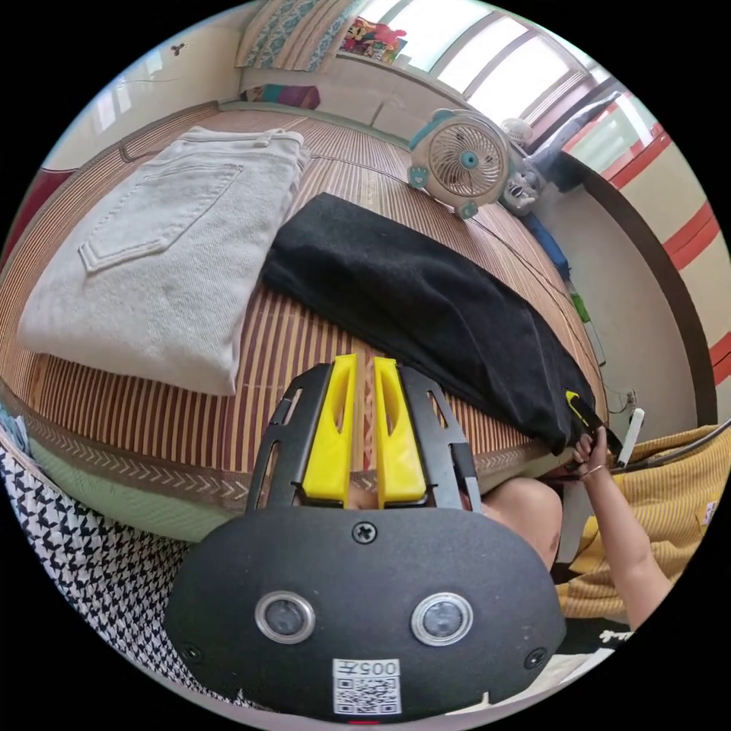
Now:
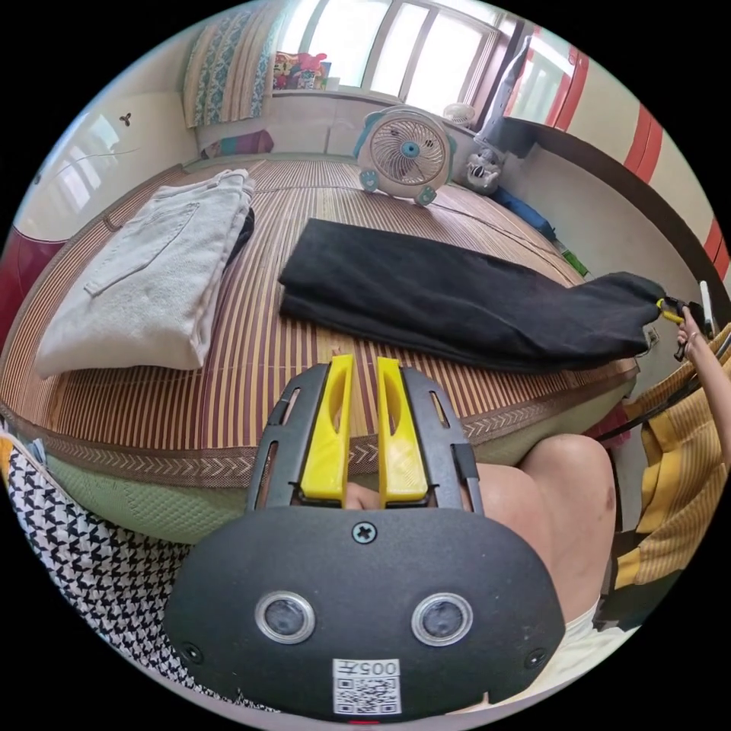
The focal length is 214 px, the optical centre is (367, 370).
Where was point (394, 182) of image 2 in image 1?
[442, 186]
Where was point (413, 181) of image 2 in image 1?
[460, 191]
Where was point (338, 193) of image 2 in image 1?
[383, 181]
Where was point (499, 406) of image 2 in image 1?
[488, 451]
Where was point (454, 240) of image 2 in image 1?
[485, 268]
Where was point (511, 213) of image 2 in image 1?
[536, 243]
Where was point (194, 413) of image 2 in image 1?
[213, 430]
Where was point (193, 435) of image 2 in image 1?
[211, 454]
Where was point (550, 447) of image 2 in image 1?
[517, 490]
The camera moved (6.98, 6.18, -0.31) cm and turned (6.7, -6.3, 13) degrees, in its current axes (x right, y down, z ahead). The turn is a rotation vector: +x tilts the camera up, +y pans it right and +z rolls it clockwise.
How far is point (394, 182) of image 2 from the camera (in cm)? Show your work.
In image 1: (442, 186)
Lens distortion: too large to triangulate
Depth by eye ≈ 52.2 cm
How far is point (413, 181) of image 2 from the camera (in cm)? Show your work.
In image 1: (460, 191)
Lens distortion: too large to triangulate
Depth by eye ≈ 52.6 cm
